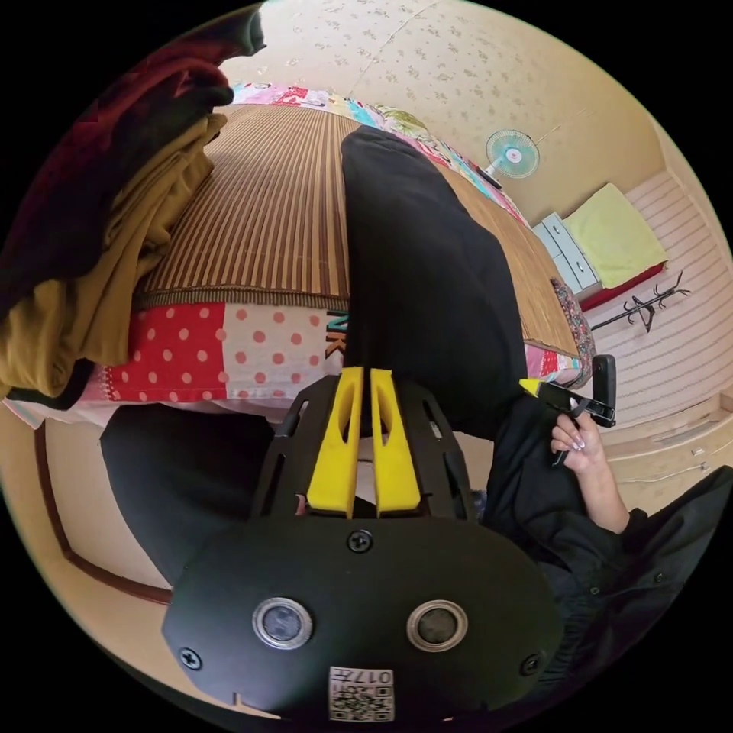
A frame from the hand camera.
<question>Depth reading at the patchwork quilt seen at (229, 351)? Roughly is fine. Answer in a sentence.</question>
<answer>The photo places the patchwork quilt seen at (229, 351) at a depth of 156 mm.</answer>
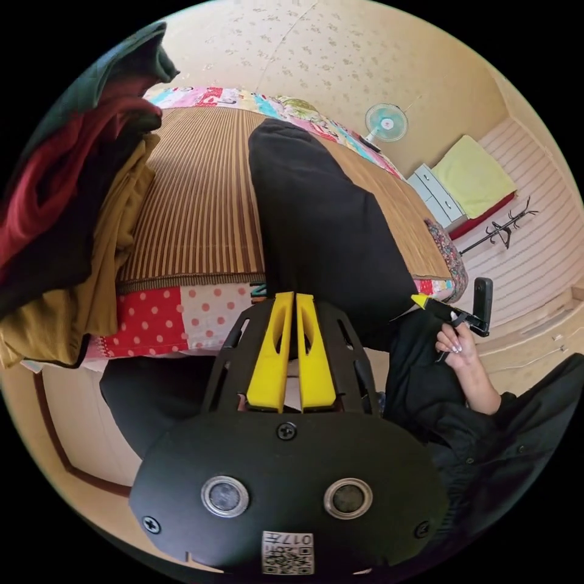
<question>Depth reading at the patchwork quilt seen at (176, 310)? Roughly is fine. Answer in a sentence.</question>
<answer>The photo places the patchwork quilt seen at (176, 310) at a depth of 182 mm.</answer>
